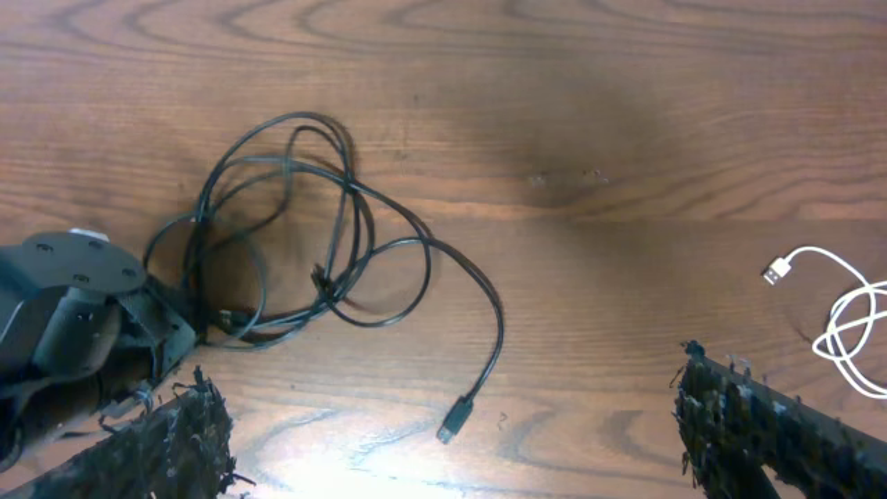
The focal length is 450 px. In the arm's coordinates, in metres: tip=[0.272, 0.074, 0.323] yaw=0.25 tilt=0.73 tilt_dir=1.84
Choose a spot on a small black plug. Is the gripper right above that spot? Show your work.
Small black plug: pixel (458, 416)
Where the gripper would land: (447, 391)
Offset right in the picture ≈ 0.009 m
Offset up in the picture ≈ -0.021 m
Picture right, in the arm's axes = (cos(yaw), sin(yaw)) = (cos(0.25), sin(0.25)) = (0.969, 0.247)
Picture up, in the arm's axes = (-sin(yaw), cos(yaw)) = (-0.247, 0.969)
Move = offset right * picture right + offset up * picture up = 0.009 * (0.969, 0.247) + (-0.021) * (-0.247, 0.969) = (0.014, -0.018) m
Target = tip + move = (0.272, 0.074) + (0.014, -0.018) = (0.286, 0.056) m
Length of the move = sqrt(0.014^2 + (-0.018)^2) = 0.023 m
Lined up (within 0.02 m)? 0.023 >= 0.02, so no
